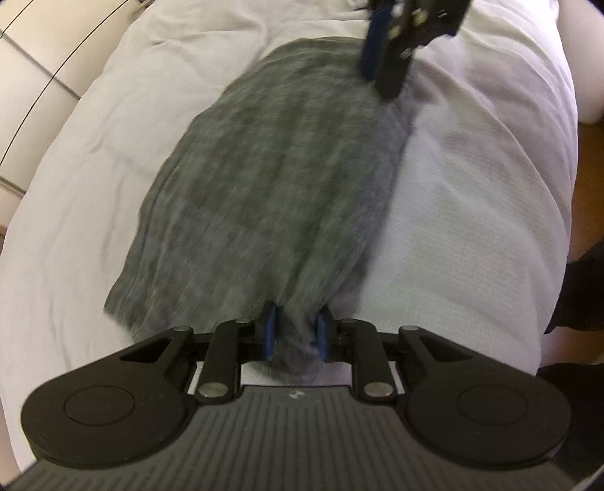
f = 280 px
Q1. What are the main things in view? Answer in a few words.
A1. Grey cloth, white bedding, black grippers

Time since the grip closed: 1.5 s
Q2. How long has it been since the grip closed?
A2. It has been 1.5 seconds since the grip closed.

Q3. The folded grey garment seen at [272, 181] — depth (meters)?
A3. approx. 0.164 meters

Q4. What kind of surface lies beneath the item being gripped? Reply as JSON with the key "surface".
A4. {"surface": "white fabric"}

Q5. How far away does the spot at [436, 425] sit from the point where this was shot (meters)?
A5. approx. 0.042 meters

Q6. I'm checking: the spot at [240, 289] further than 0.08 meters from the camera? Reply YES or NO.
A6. YES

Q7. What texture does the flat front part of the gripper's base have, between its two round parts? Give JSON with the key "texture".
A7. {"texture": "ridged"}

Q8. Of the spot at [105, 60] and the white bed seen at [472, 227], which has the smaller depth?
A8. the white bed seen at [472, 227]

